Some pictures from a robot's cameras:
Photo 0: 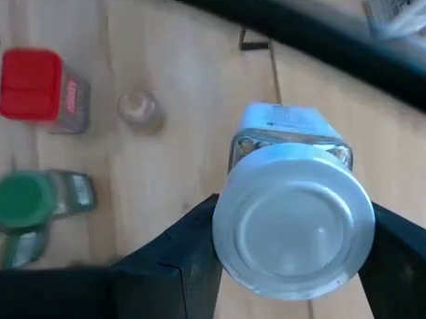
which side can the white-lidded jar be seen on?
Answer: right
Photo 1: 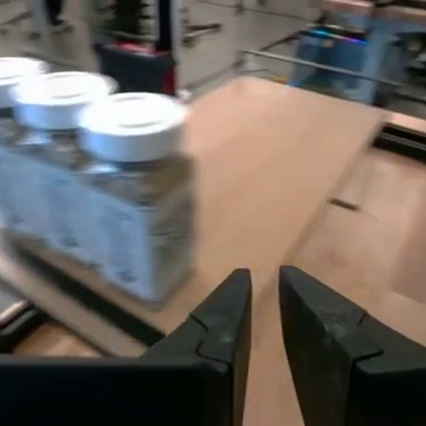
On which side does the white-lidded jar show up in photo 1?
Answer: left
